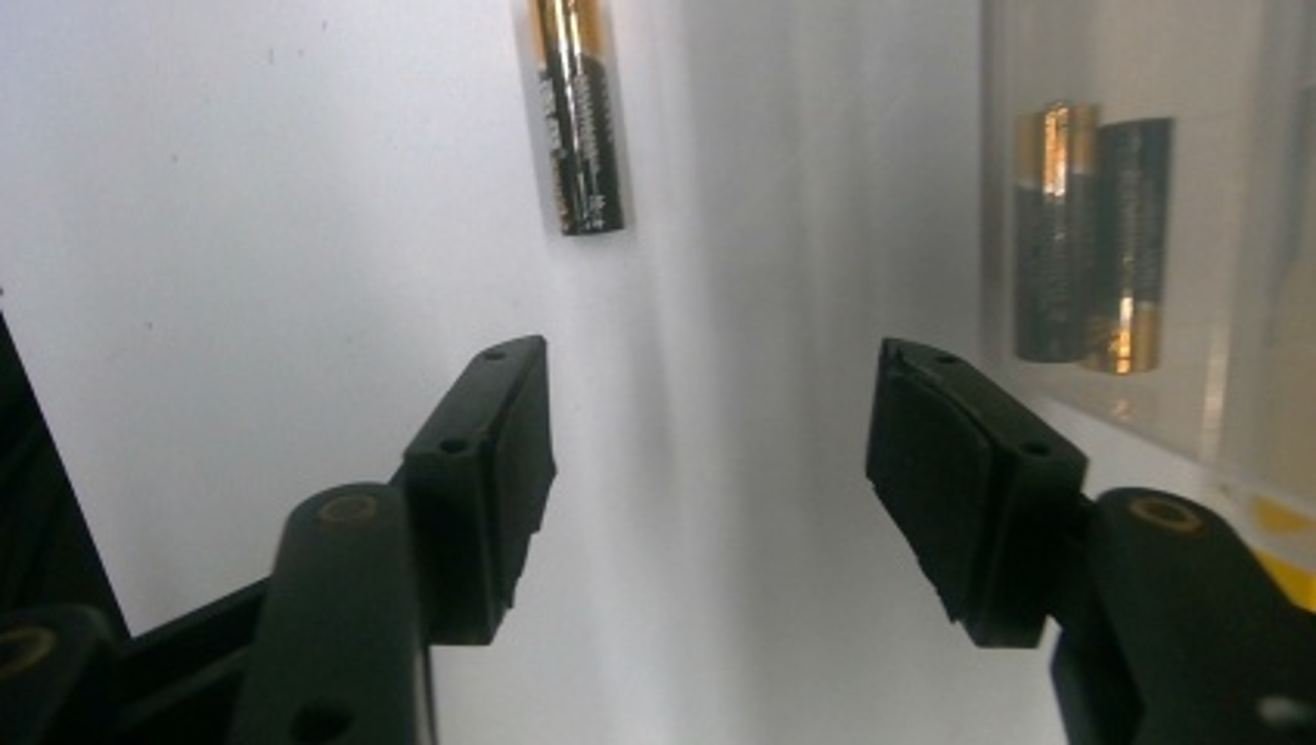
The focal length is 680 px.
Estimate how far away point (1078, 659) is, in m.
0.065
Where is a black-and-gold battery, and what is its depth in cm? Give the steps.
Position in the image: (578, 212)
Edges: (546, 119), (608, 111)
Span in pixels = √((608 - 546)² + (119 - 111)²) = 63 px
Actual span ≈ 1.3 cm
Distance = focal length × actual span / span in pixels = 680 × 1.3 / 63 = 14.0 cm
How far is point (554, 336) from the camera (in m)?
0.160
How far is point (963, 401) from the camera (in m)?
0.084
